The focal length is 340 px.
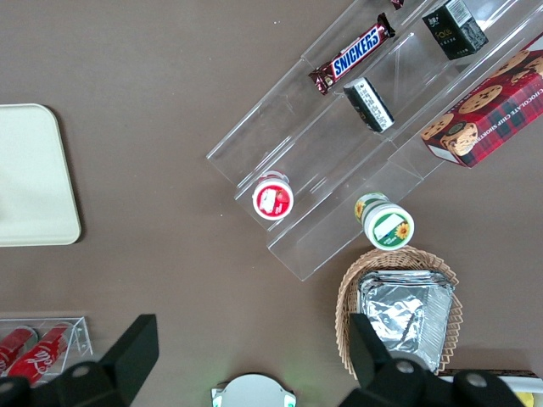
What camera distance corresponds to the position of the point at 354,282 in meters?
0.625

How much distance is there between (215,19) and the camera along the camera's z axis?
20.51 inches

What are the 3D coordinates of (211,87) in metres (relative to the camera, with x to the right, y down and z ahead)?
(-0.106, -0.185, 0.548)

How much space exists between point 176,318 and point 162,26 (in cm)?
52.2

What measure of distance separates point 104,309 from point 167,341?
139 millimetres

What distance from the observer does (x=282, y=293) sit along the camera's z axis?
65.2cm

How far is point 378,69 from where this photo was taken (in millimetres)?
530

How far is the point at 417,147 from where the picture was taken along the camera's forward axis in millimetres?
468

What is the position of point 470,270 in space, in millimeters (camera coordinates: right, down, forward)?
(365, 130, 639)

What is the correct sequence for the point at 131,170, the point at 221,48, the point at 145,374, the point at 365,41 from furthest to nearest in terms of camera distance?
the point at 131,170
the point at 221,48
the point at 365,41
the point at 145,374

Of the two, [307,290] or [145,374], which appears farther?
[307,290]

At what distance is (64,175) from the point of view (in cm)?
58.1

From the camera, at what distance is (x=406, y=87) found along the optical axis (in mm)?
549

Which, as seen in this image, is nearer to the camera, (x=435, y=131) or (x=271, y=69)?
(x=435, y=131)

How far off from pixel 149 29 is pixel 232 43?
12.8 centimetres

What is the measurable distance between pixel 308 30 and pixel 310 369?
64.0 centimetres

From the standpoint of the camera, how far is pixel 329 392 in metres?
0.722

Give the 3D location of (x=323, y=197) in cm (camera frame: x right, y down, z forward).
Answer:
(7.8, -0.6, 56.2)

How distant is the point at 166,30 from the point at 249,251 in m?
0.391

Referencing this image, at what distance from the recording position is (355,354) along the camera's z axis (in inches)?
5.21

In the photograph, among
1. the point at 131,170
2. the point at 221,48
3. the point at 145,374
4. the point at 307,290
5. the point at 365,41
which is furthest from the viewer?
the point at 307,290

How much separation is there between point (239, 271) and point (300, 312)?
0.147 m
